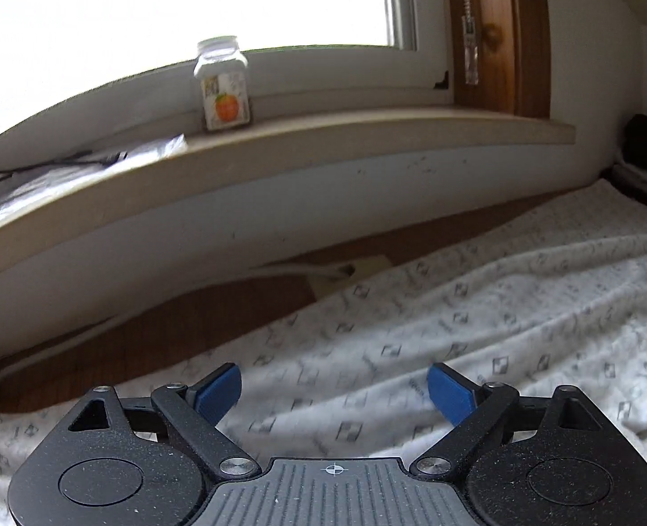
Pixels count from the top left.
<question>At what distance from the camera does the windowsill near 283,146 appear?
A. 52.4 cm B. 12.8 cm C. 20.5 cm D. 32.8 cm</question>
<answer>C. 20.5 cm</answer>
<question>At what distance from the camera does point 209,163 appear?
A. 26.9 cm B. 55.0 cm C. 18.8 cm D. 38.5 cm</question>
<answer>C. 18.8 cm</answer>
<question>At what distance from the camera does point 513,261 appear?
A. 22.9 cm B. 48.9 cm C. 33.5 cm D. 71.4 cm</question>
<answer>A. 22.9 cm</answer>
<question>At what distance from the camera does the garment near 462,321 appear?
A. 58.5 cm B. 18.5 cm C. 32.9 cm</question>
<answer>B. 18.5 cm</answer>
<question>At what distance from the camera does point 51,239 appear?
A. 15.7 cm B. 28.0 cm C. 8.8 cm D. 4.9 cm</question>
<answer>A. 15.7 cm</answer>
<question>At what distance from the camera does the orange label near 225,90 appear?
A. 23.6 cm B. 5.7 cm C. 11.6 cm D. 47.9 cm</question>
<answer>A. 23.6 cm</answer>
